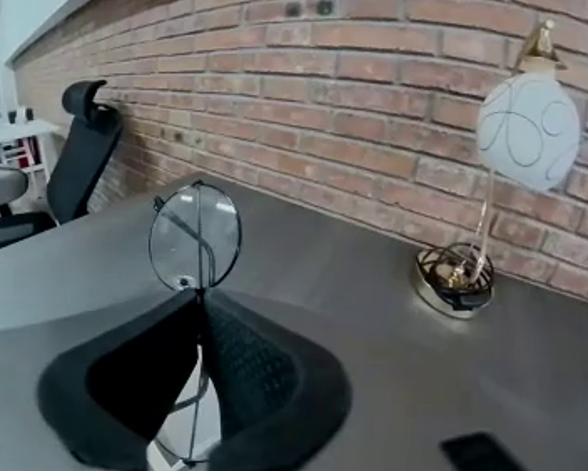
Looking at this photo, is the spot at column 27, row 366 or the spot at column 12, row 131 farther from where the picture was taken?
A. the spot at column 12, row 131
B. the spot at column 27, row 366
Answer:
A.
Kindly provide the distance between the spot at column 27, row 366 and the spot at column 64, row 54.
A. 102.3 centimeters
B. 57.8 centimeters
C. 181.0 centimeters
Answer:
C.
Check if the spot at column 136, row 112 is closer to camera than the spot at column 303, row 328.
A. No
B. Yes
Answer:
A.
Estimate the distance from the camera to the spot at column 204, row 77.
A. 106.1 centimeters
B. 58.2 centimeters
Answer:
B.
